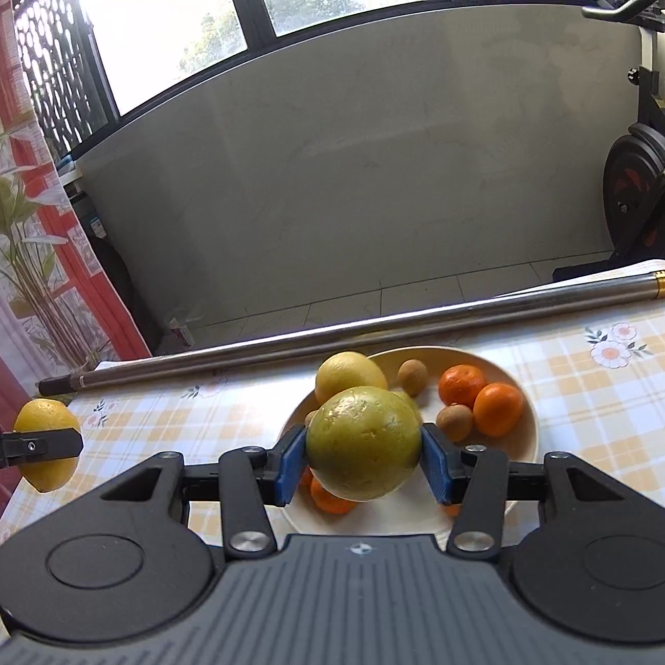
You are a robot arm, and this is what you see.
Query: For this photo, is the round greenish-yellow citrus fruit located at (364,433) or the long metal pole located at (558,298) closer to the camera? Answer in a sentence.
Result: The nearer to the camera, of the round greenish-yellow citrus fruit located at (364,433) and the long metal pole located at (558,298), is the round greenish-yellow citrus fruit.
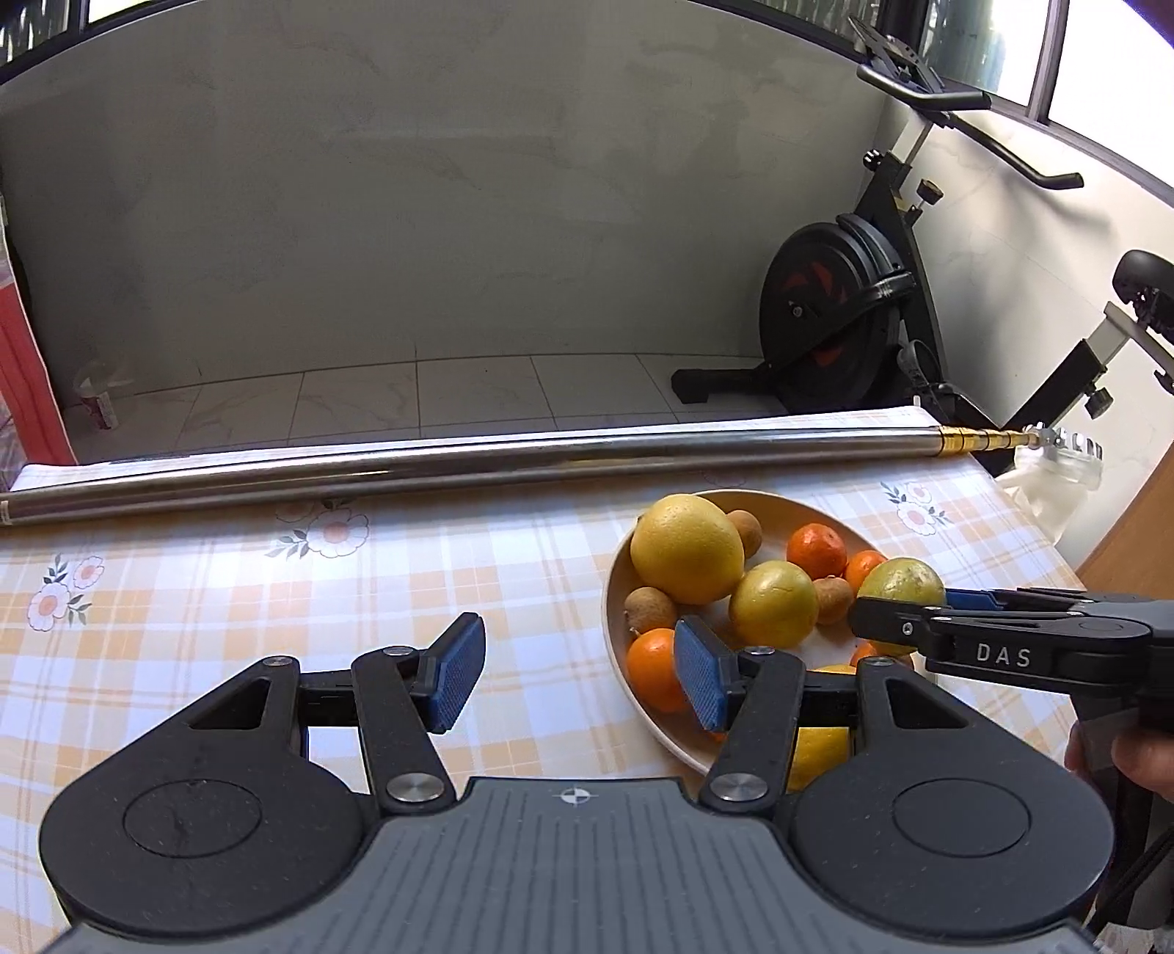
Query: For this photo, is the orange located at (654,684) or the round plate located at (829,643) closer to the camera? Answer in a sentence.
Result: The nearer to the camera, of the orange located at (654,684) and the round plate located at (829,643), is the orange.
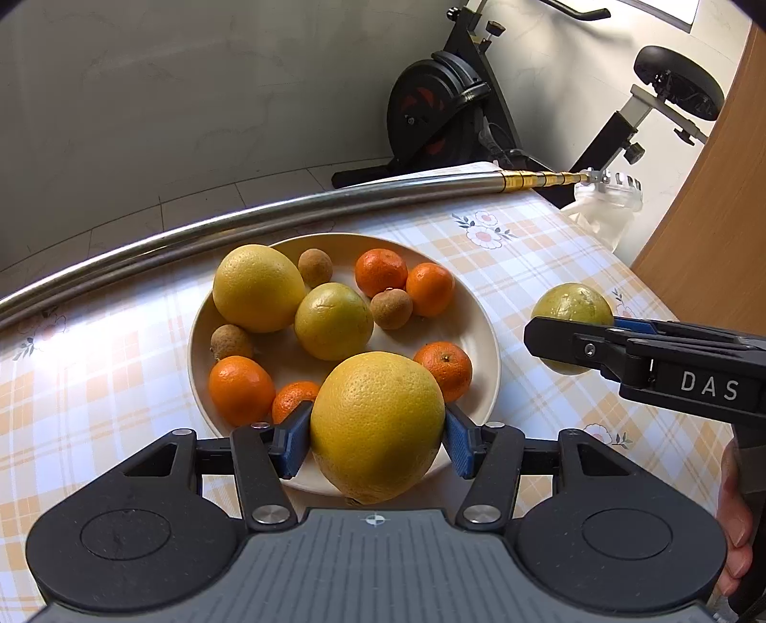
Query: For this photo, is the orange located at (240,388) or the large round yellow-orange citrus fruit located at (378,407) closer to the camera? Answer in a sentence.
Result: The nearer to the camera, of the orange located at (240,388) and the large round yellow-orange citrus fruit located at (378,407), is the large round yellow-orange citrus fruit.
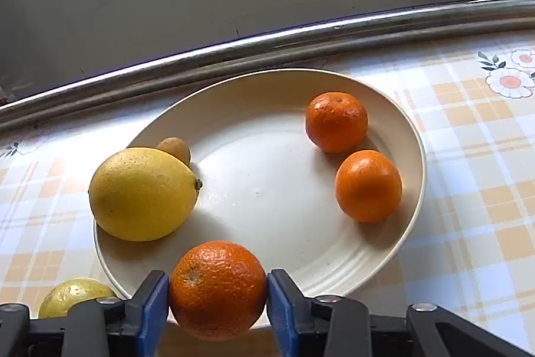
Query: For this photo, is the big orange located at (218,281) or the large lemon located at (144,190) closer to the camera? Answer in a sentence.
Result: The nearer to the camera, of the big orange located at (218,281) and the large lemon located at (144,190), is the big orange.
